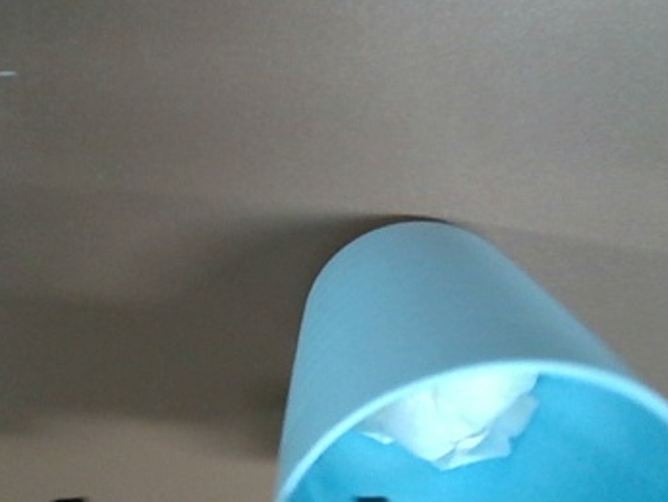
Which is at less depth: pixel (172, 472) or pixel (493, 404)? Return JSON.
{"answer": "pixel (493, 404)"}
Depth reading at pixel (641, 495)? [cm] Return JSON.
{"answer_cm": 13.8}
Is the gap between the camera and pixel (302, 89) smaller than 30 cm? Return JSON.
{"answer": true}
Of pixel (192, 398) and pixel (203, 35), which lies nearer to the camera? Return JSON.
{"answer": "pixel (203, 35)"}
